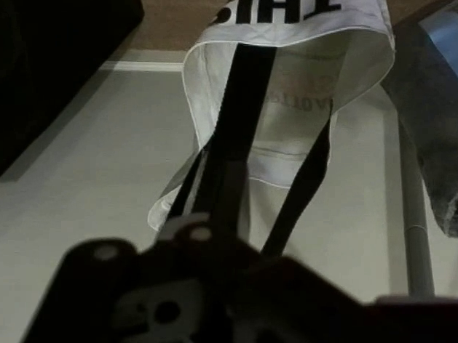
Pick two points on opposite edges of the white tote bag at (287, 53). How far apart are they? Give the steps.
True span ≈ 13.2 cm
Edges: (227, 3), (347, 103)
Span in the image = √((347 - 227)² + (103 - 3)²) = 156 px
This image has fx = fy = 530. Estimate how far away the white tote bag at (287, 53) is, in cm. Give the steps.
Depth = focal length · true span / span in the image = 530 · 13.2 / 156 = 44.8 cm
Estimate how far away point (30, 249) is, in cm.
82.1
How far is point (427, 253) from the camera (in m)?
0.596
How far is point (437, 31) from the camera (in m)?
0.545
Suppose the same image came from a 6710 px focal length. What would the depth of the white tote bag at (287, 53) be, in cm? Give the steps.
Depth = focal length · true span / span in the image = 6710 · 13.2 / 156 = 567.8 cm
